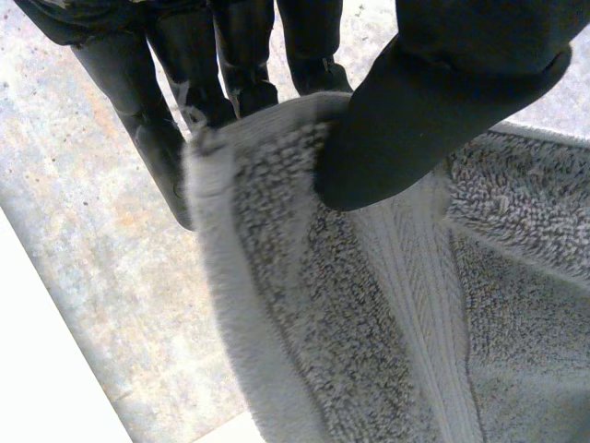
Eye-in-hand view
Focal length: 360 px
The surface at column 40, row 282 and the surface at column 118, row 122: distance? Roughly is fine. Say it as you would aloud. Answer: thirty-one centimetres
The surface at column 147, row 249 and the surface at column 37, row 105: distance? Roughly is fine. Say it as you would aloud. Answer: thirty-one centimetres
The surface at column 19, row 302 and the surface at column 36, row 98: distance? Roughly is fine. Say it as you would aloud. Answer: thirty-five centimetres
